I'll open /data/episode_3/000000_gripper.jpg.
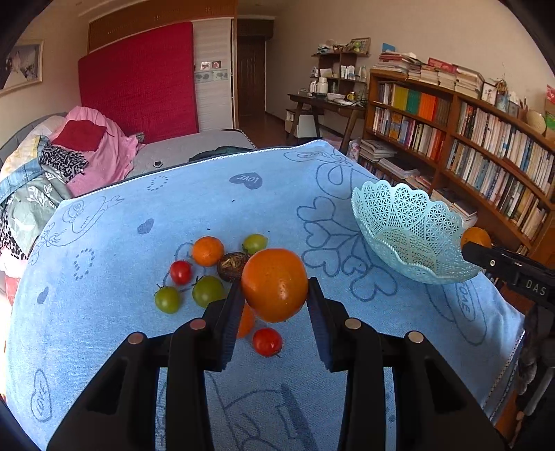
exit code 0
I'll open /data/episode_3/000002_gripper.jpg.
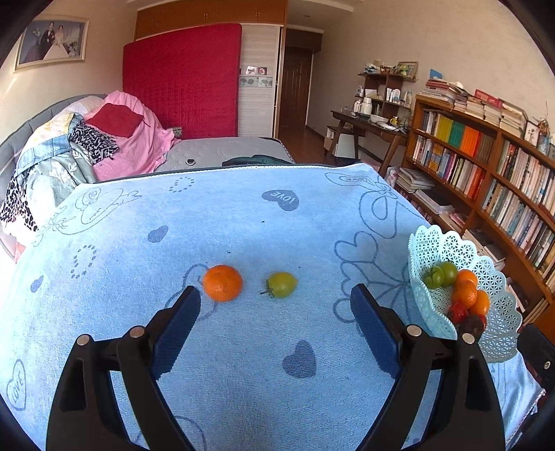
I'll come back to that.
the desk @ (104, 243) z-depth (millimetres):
244
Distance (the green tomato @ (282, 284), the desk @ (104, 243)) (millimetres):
266
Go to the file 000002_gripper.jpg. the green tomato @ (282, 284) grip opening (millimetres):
30
